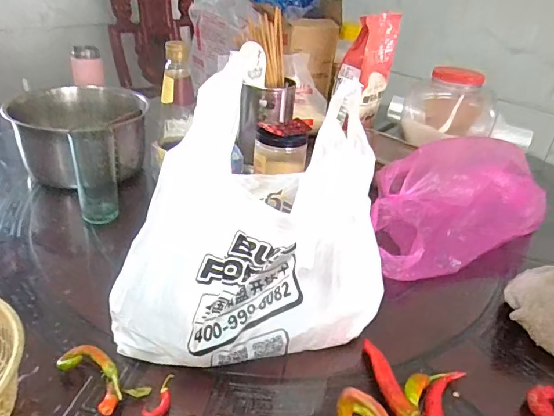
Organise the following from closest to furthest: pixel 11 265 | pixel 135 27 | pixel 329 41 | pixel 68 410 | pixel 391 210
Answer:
pixel 68 410
pixel 11 265
pixel 391 210
pixel 329 41
pixel 135 27

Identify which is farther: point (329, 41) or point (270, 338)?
point (329, 41)

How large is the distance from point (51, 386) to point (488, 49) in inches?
53.20

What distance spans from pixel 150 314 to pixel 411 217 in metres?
0.411

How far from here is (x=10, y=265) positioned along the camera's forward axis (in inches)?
21.76

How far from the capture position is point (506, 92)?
4.263 ft

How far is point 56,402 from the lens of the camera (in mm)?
408

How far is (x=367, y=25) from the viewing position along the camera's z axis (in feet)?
2.939

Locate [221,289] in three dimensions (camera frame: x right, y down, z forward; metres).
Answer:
(-0.051, 0.075, 0.410)

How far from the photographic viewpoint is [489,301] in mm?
593

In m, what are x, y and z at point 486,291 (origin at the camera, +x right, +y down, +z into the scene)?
(0.278, 0.111, 0.607)

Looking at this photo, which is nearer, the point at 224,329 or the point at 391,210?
the point at 224,329

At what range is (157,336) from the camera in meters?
0.416

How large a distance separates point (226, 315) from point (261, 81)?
1.709 feet

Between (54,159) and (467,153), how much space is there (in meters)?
0.655

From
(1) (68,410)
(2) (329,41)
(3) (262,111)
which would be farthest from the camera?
(2) (329,41)

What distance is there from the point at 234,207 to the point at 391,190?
36.6 centimetres

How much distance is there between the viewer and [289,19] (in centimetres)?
101.4

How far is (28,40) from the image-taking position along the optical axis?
173.5 cm

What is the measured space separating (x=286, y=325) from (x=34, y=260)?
0.348 meters

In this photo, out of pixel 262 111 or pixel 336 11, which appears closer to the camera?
pixel 262 111

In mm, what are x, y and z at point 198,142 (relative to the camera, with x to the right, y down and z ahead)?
(-71, -59, 401)

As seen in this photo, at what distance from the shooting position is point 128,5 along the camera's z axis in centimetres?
174.4
